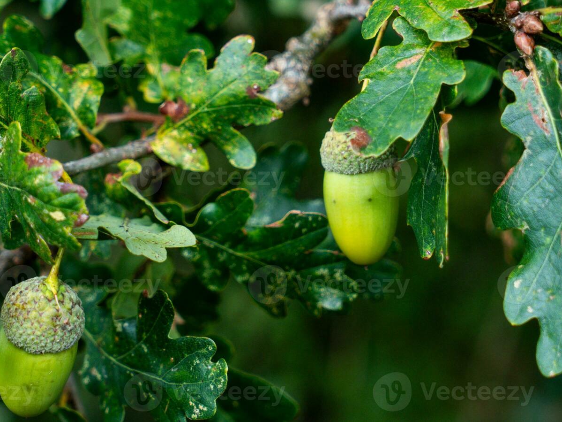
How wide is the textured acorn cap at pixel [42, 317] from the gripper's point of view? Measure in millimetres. It's about 17 mm across.
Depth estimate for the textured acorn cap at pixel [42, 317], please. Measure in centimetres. Its depth is about 17.3 cm.
